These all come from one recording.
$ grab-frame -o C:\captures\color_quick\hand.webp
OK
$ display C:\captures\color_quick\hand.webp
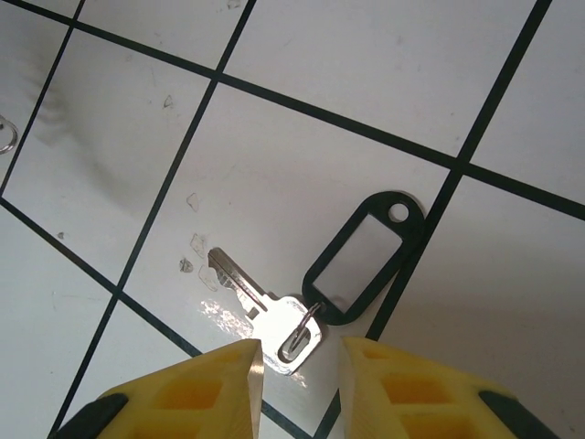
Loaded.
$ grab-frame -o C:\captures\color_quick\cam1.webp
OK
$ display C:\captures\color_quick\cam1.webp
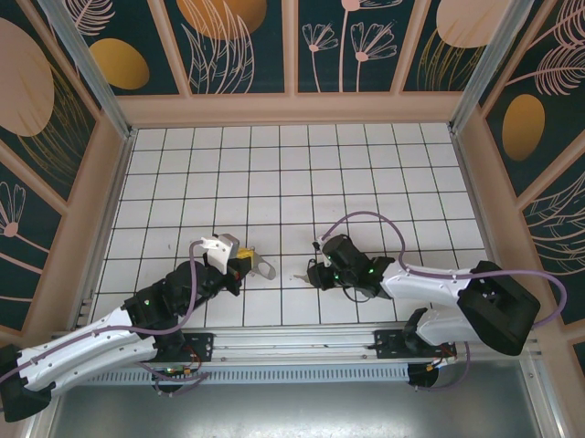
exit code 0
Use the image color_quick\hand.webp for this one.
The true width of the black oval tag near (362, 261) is 0.02m.
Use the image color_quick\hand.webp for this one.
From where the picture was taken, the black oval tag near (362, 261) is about 0.12m away.
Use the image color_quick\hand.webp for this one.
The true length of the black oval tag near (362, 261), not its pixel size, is 0.05m.
